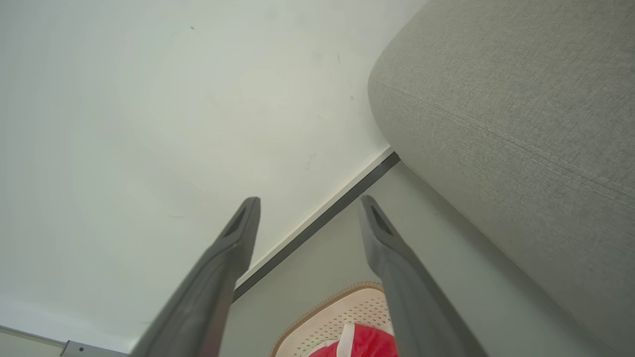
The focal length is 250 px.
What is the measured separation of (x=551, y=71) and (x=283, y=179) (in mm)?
550

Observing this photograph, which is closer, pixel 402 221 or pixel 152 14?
pixel 152 14

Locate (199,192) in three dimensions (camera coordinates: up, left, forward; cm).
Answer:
(-3.2, 30.5, 61.3)

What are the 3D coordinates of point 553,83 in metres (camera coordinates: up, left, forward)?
(0.074, -0.179, 0.180)

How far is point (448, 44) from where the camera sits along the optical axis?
0.287m

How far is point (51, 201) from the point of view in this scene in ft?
1.757

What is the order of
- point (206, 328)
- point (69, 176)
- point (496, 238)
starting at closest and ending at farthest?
point (206, 328) → point (496, 238) → point (69, 176)

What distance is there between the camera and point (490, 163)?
0.728 feet

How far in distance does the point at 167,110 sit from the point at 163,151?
96 mm

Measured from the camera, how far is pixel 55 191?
52.8cm

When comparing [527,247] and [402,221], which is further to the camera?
[402,221]

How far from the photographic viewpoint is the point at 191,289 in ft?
0.221

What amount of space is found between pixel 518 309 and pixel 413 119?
1.081 ft

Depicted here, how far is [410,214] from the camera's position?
1.907ft

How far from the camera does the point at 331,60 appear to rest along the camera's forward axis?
52.7 centimetres

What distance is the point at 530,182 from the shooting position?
189 millimetres

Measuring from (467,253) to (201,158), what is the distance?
59.8 cm

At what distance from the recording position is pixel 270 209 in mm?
687

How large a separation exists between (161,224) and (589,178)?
774 mm

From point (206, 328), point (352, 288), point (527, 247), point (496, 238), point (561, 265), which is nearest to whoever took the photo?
point (206, 328)

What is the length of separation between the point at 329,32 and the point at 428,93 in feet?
1.015

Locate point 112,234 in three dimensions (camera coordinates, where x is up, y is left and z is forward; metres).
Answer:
(-0.142, 0.542, 0.614)

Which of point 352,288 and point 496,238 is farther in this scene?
point 352,288
